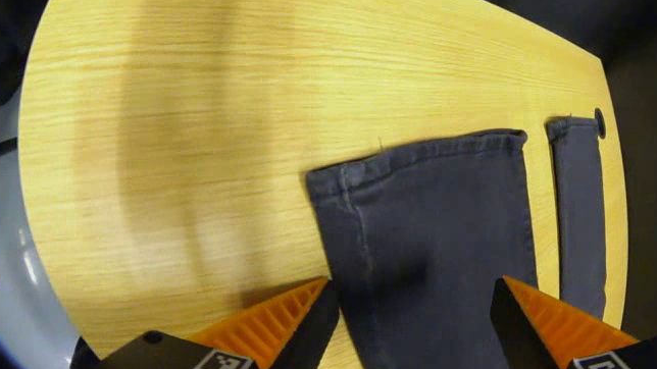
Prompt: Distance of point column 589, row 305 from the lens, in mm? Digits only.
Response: 297

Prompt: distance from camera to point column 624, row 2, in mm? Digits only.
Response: 337

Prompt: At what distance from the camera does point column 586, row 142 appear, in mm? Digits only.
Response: 292

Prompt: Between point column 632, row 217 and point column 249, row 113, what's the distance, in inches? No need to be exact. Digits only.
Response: 27

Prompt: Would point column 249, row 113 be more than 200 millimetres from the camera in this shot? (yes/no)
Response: No

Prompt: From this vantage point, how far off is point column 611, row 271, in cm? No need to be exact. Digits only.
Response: 37

